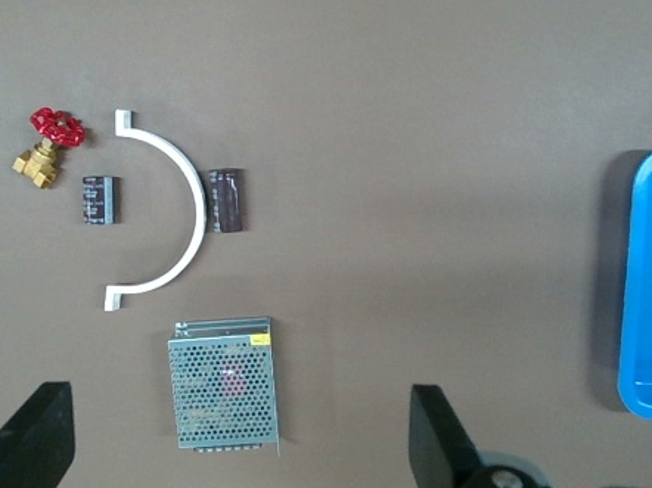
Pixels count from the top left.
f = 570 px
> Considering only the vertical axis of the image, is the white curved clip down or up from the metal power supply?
up
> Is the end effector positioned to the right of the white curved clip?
yes
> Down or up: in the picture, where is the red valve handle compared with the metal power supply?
up
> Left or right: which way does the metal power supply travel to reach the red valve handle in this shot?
left
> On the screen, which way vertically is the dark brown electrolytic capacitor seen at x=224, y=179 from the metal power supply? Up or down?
up
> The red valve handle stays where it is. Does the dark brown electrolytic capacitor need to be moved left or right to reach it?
left
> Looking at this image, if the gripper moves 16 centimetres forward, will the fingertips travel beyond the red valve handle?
no
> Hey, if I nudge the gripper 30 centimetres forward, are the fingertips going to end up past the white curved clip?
no
